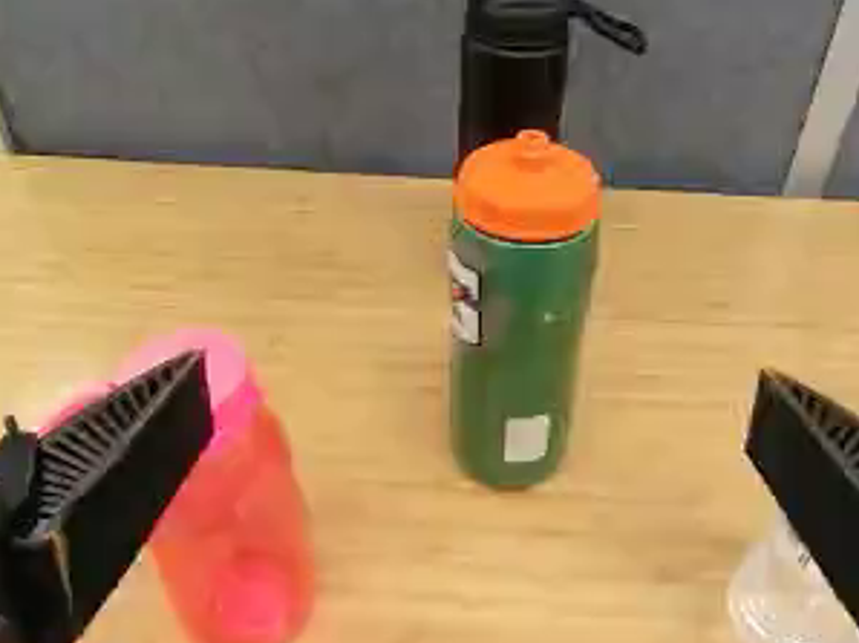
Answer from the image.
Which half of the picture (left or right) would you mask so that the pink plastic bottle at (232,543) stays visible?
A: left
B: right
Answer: B: right
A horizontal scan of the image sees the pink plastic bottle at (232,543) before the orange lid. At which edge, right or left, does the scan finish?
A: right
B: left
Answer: A: right
